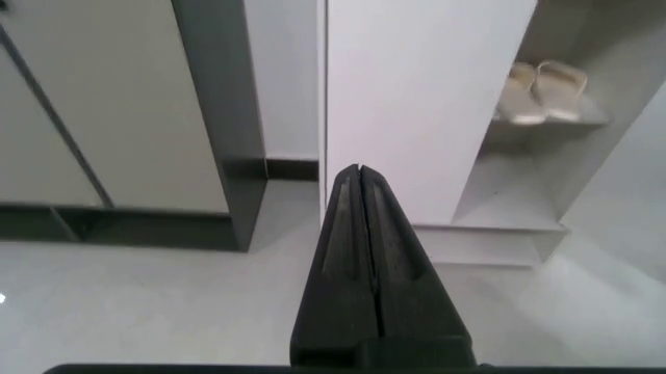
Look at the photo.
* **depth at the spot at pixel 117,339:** 26.4 inches
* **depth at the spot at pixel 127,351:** 25.8 inches
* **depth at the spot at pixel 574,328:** 27.3 inches
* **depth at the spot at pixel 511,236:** 31.7 inches
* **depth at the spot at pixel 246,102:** 28.1 inches
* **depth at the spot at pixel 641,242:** 23.5 inches
